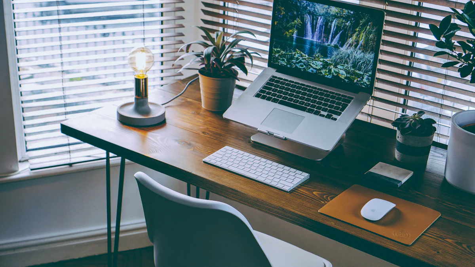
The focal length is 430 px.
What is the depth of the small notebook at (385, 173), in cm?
120.5
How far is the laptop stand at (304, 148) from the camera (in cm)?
135.8
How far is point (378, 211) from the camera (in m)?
1.031
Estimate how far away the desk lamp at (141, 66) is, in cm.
145.4
